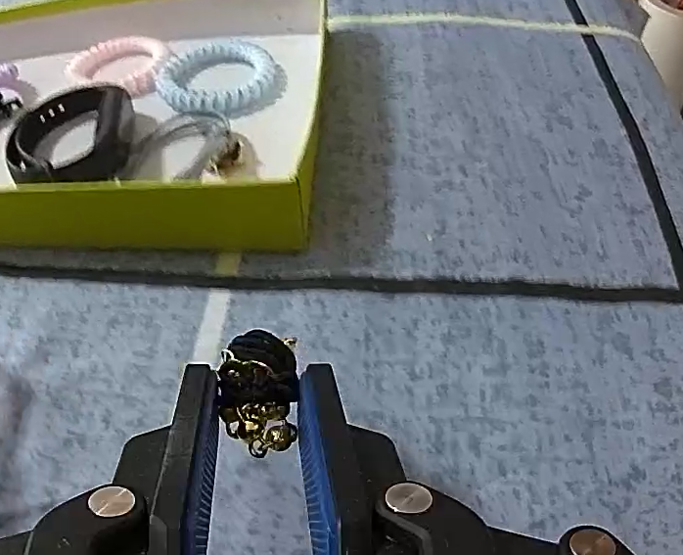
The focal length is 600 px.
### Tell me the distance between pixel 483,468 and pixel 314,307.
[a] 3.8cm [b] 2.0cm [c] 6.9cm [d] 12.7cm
c

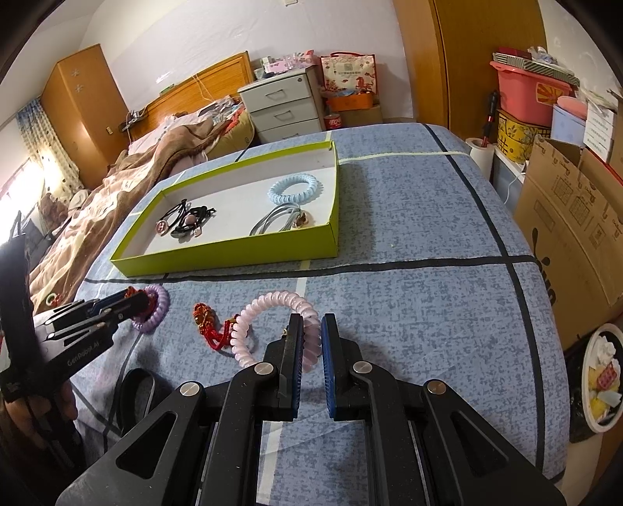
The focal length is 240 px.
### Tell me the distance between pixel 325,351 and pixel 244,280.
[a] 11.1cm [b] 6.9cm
a

